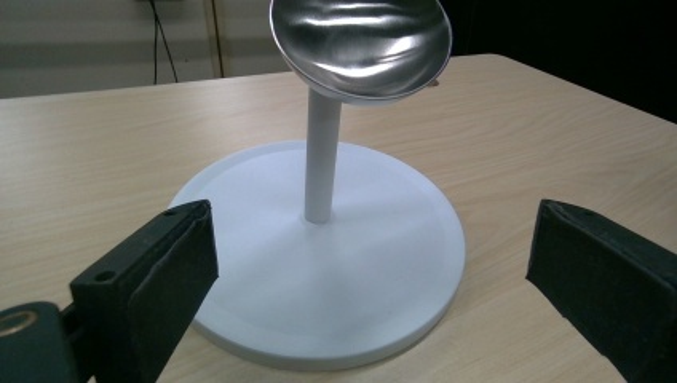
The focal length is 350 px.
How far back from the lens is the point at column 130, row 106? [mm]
From the viewpoint of this photo, the point at column 130, row 106 is 384 mm away.
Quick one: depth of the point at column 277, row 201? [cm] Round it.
Seen from the camera, the point at column 277, row 201 lies at a depth of 26 cm.
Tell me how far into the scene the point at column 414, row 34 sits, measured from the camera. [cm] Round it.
The z-distance from the camera to the point at column 414, row 34 is 13 cm.
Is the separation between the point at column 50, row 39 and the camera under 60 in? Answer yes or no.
yes
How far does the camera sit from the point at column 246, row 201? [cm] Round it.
Seen from the camera, the point at column 246, row 201 lies at a depth of 26 cm.
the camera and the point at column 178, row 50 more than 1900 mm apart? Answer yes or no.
no
